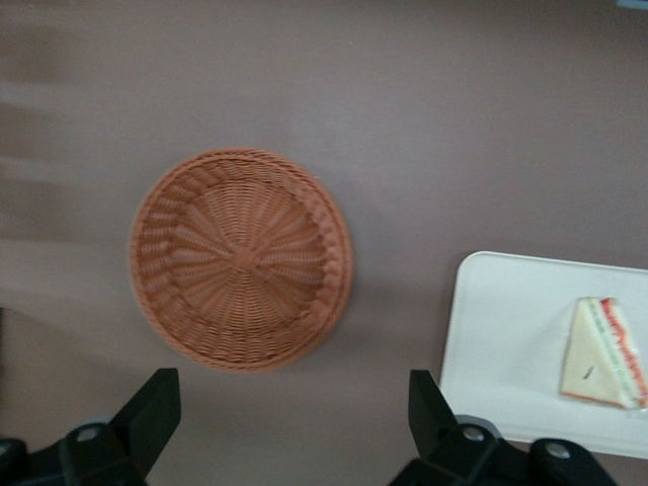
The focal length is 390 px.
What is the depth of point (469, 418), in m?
0.562
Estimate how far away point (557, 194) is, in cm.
52.6
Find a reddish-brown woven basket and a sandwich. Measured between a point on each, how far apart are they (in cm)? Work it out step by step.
Reddish-brown woven basket: pixel (240, 257), depth ≈ 54.6 cm
Sandwich: pixel (601, 353), depth ≈ 54.3 cm
Offset in the image plane ≈ 52.1 cm
Depth offset = 54.6 - 54.3 = 0.3 cm
Distance = √(offset in the image plane² + depth offset²) = √(52.1² + 0.3²) = 52.1 cm
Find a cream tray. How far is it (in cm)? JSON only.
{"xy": [505, 334], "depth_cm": 54.7}
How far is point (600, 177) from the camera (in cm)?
52.0
